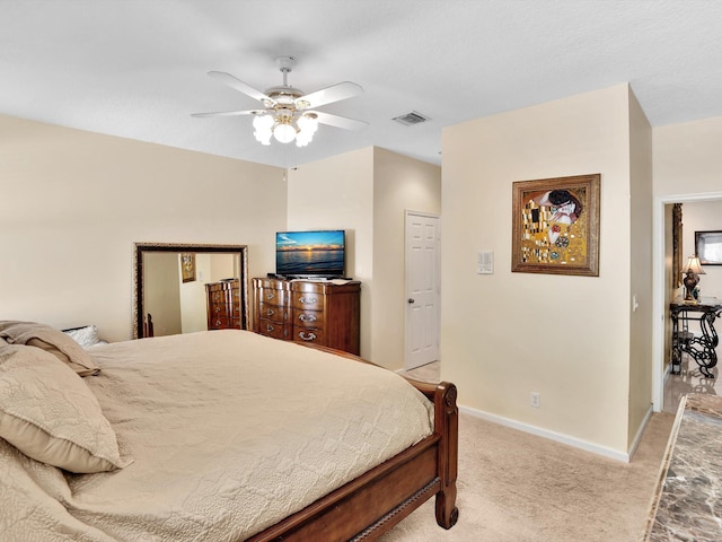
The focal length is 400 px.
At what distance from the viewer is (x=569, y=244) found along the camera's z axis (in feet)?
9.94

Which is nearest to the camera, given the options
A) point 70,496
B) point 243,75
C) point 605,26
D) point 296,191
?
point 70,496

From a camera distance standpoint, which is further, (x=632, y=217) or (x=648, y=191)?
(x=648, y=191)

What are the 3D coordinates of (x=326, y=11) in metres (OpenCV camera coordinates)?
(-0.17, -1.28, 1.96)

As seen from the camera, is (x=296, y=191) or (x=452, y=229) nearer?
(x=452, y=229)

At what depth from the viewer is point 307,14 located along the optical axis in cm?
198

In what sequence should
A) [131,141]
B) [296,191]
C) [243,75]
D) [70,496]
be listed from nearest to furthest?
1. [70,496]
2. [243,75]
3. [131,141]
4. [296,191]

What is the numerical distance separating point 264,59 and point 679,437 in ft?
8.65

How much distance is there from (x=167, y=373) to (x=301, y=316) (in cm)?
246

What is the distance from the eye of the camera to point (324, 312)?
4.34 meters

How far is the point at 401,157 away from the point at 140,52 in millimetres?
3066

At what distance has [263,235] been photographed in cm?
529

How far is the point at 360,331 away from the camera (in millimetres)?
4688

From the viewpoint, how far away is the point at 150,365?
229 centimetres

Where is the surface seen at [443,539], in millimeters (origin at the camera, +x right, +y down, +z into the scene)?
(431, 1391, 2068)

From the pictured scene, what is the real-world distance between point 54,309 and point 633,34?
4.88m

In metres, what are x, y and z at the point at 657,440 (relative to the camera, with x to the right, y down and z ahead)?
(2.32, 1.33, 3.12)

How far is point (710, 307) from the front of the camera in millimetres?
4723

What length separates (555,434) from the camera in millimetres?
3121

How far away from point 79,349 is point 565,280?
3.25 meters

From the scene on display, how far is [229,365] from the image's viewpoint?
7.53 ft

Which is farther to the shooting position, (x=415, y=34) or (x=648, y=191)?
(x=648, y=191)

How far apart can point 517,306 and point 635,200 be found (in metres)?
1.16
